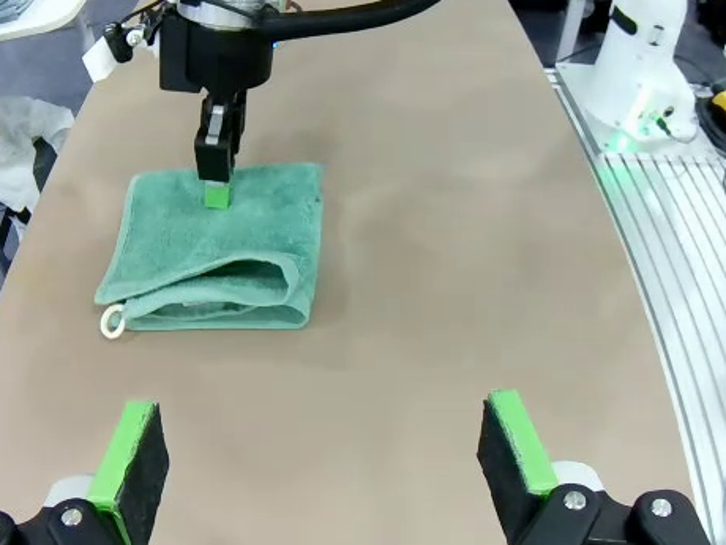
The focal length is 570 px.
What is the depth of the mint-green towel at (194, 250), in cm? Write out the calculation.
Actual span ≈ 19.3 cm
Opposite edges: (113, 255), (320, 244)
Span in the image = √((320 - 113)² + (255 - 244)²) = 207 px
Depth = focal length · actual span / span in the image = 570 · 19.3 / 207 = 53.1 cm
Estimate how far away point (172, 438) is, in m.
0.404
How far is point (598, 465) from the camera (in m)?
0.375
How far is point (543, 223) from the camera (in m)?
0.527
